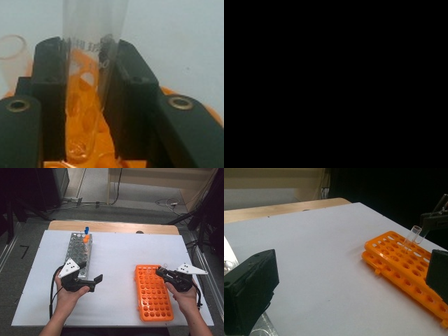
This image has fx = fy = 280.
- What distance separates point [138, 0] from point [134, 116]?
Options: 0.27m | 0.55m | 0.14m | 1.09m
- 0.27m
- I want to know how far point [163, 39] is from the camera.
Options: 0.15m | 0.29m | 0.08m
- 0.29m
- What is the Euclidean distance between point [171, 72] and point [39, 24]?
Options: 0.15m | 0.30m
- 0.15m
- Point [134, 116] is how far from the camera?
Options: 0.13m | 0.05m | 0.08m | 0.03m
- 0.08m
